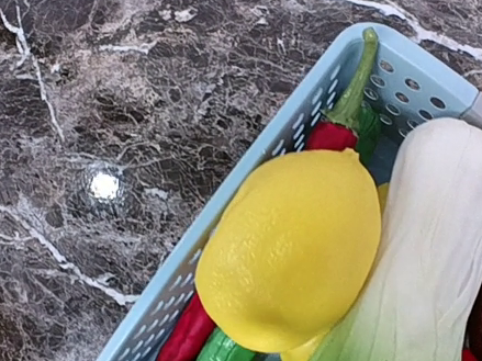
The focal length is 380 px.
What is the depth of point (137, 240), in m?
0.237
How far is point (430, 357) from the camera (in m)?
0.112
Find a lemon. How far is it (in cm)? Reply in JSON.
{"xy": [287, 259], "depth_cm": 12.1}
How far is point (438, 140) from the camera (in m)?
0.136
